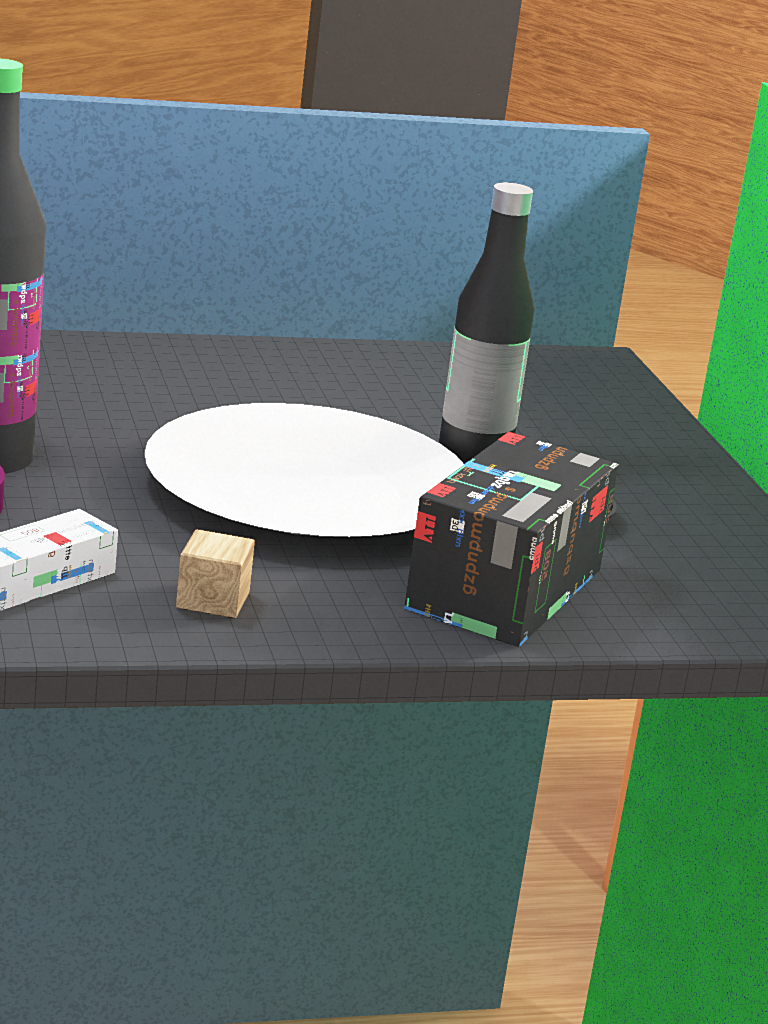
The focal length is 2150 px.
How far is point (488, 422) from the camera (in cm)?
169.1
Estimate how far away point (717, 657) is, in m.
1.476
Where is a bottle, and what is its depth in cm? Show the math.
Location: (491, 333)
Edges: (456, 318), (531, 329)
Size in pixels = √((531 - 456)² + (329 - 318)²) = 76 px
True size ≈ 5.8 cm
Depth = focal length · true size / size in pixels = 2150 · 5.8 / 76 = 164.1 cm
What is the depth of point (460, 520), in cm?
144.2
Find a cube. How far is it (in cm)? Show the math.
Location: (215, 573)
Edges: (208, 613), (221, 534)
Size in pixels = √((221 - 208)² + (613 - 534)²) = 80 px
True size ≈ 5.6 cm
Depth = focal length · true size / size in pixels = 2150 · 5.6 / 80 = 150.5 cm
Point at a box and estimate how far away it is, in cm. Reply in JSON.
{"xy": [510, 537], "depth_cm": 142.9}
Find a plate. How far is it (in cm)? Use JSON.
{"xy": [299, 468], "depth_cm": 167.9}
